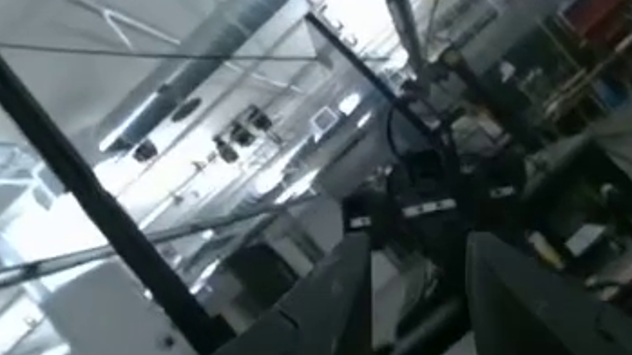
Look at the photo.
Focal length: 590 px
> From this vantage point, how far off is pixel (167, 191)?
4.9 metres.
> how far pixel (506, 316) from pixel (623, 279)
0.8 metres.
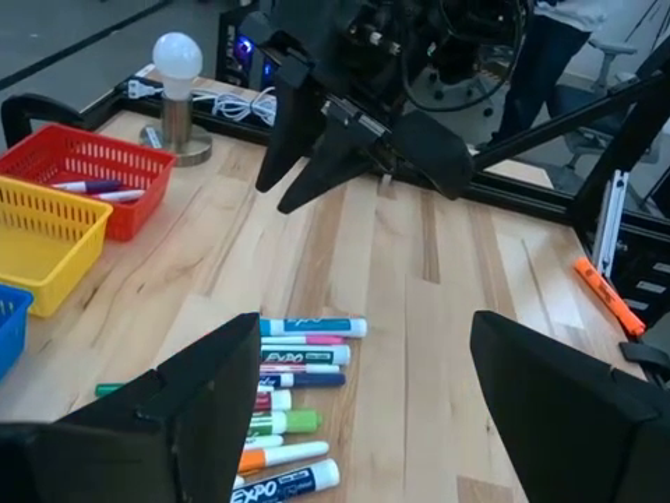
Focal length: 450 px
> From this vantage point, how far off is pixel (256, 248)?
0.5 metres.
> how far pixel (256, 248) from pixel (585, 66)
3.5 metres.
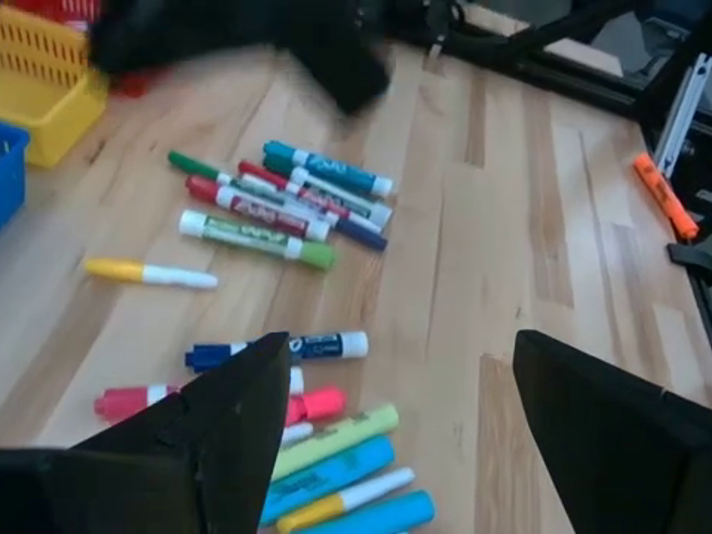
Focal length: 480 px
> From this vantage point, how far off is pixel (700, 88)?
0.6 metres.
> how far pixel (37, 355) from pixel (549, 307)
0.4 metres.
